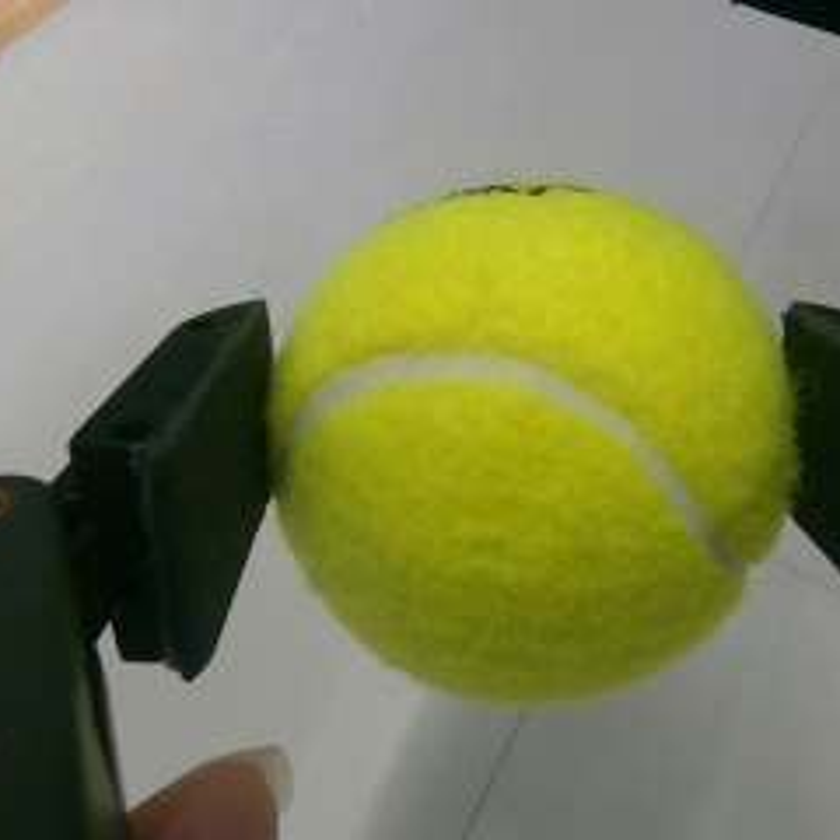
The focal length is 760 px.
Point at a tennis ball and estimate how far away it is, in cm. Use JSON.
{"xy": [533, 411], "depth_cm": 6.5}
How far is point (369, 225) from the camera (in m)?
0.266
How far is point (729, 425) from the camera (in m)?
0.070
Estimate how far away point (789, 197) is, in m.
0.282
